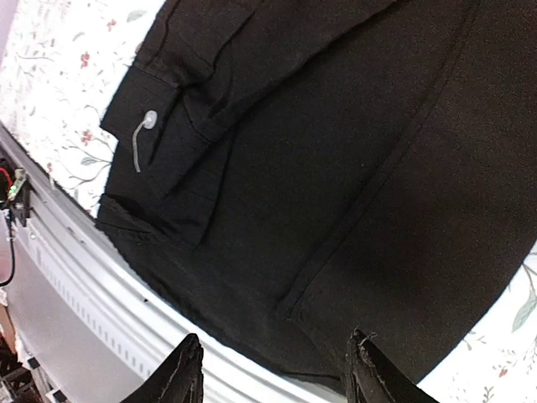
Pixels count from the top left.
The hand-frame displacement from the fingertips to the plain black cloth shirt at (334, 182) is 3 centimetres right, 4 centimetres up and 7 centimetres forward.
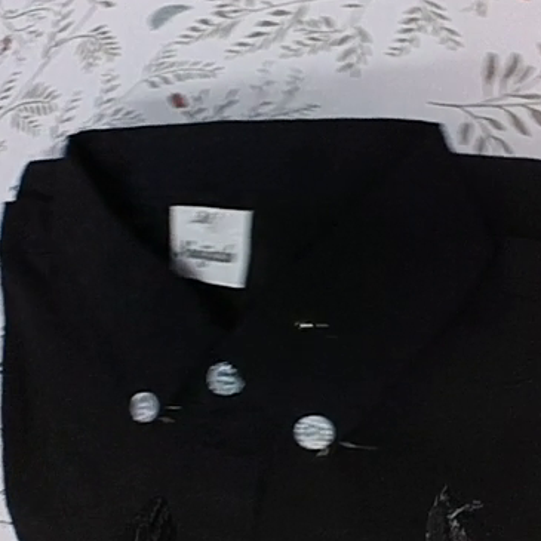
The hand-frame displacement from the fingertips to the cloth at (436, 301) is 4 centimetres right, 1 centimetre up and 6 centimetres forward.
